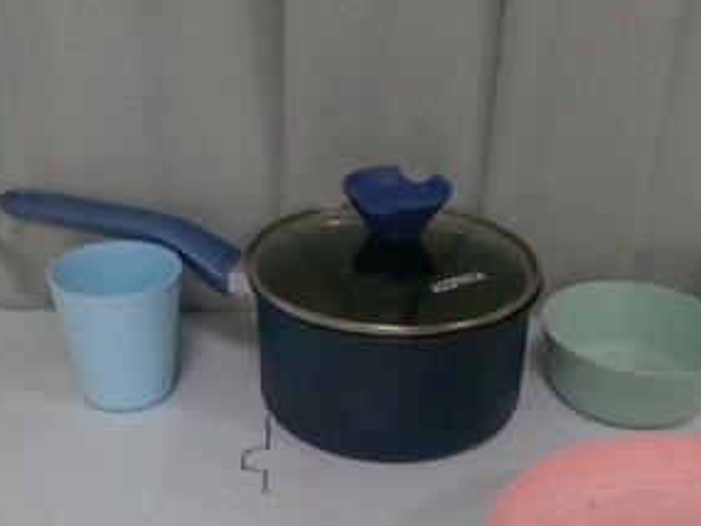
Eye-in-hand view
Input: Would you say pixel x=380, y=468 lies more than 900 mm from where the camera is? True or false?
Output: false
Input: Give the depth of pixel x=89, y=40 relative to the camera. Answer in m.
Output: approximately 0.574 m
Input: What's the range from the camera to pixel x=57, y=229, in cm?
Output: approximately 64.1 cm
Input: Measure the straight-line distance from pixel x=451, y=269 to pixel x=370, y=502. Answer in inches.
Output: approximately 5.3 in
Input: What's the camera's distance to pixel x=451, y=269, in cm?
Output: approximately 54.6 cm
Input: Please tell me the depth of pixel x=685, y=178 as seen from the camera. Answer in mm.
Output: approximately 647 mm
